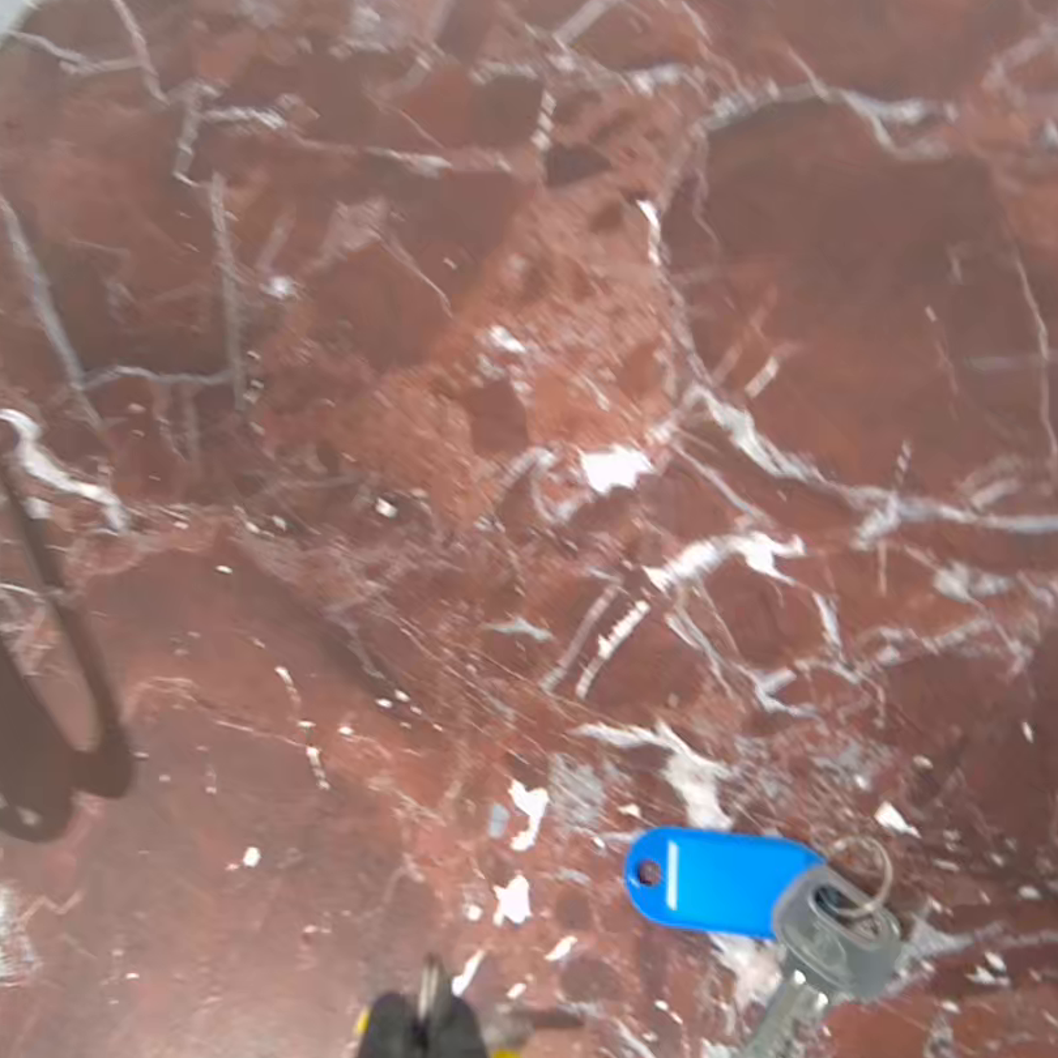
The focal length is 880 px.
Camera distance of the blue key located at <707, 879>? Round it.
Roughly 22 centimetres.
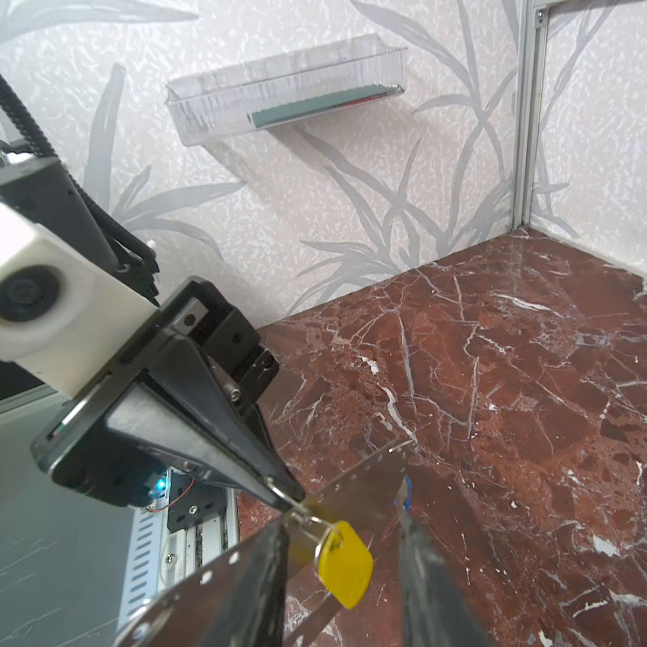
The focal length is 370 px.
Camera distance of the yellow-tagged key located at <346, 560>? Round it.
Roughly 13 centimetres.
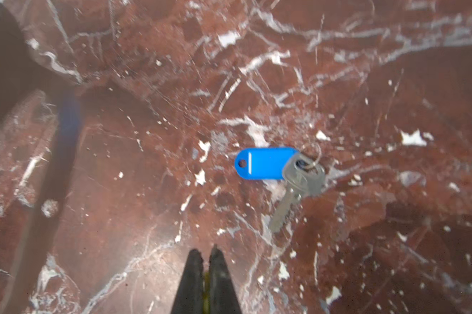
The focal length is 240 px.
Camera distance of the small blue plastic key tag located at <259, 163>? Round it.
Roughly 18 centimetres.
